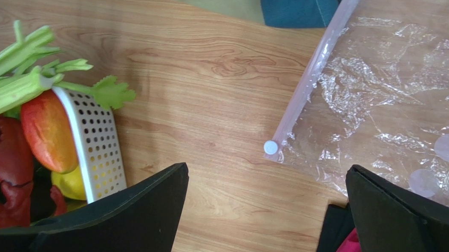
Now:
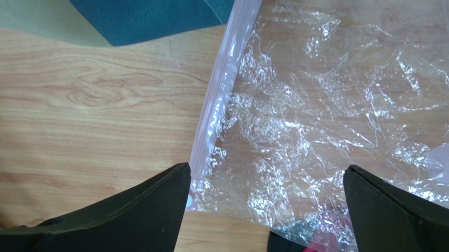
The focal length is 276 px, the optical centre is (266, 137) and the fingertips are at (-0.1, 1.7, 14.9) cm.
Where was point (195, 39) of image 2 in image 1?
[305, 37]
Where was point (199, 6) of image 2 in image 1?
[315, 12]
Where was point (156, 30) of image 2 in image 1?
[287, 21]
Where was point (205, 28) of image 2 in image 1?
[314, 28]
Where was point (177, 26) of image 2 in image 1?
[300, 21]
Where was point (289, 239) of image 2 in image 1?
[345, 212]
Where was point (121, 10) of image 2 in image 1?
[275, 5]
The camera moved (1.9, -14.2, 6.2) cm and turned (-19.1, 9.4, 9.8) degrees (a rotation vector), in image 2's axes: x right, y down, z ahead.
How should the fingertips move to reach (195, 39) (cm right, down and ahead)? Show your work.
Same point in image 1: (305, 37)
Lens distortion: small
With the camera's turn undone = (305, 37) rotated by (19.1, -9.4, -9.8) degrees = (232, -88)
Parallax in y = -88 - 39 = -127 px
Pixels from centre = -88 - 137 = -225 px
Depth = (focal length · move down - pixels from centre · move ahead) / parallax = (276 · (-14.2) - (-225) · 6.2) / (-127) = (-3919.2 - (-1395)) / (-127) = -2524.2 / (-127) = 19.9 cm
Right of the camera = (x - centre x) · depth / focal length = (195 - 266) · 19.9 / 276 = -5.1 cm
Down from the camera = (y - centre y) · depth / focal length = (39 - 137) · 19.9 / 276 = -7.1 cm
From the fingertips = (right, down, depth) - fingertips = (-5.1, -7.1, 19.9) - (-0.1, 1.7, 14.9) = (-5.0, -8.8, 5.0) cm
Would closing now pinch that exact spot? no
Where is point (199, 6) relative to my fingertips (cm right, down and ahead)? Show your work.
Same point in image 1: (315, 12)
Lens distortion: small
With the camera's turn undone = (315, 12) rotated by (19.1, -9.4, -9.8) degrees = (239, -127)
Parallax in y = -127 - 6 = -133 px
Pixels from centre = -127 - 137 = -264 px
Depth = (focal length · move down - pixels from centre · move ahead) / parallax = (276 · (-14.2) - (-264) · 6.2) / (-133) = (-3919.2 - (-1636.8)) / (-133) = -2282.4 / (-133) = 17.2 cm
Right of the camera = (x - centre x) · depth / focal length = (199 - 266) · 17.2 / 276 = -4.2 cm
Down from the camera = (y - centre y) · depth / focal length = (6 - 137) · 17.2 / 276 = -8.2 cm
From the fingertips = (right, down, depth) - fingertips = (-4.2, -8.2, 17.2) - (-0.1, 1.7, 14.9) = (-4.1, -9.9, 2.3) cm
Would closing now pinch that exact spot? no
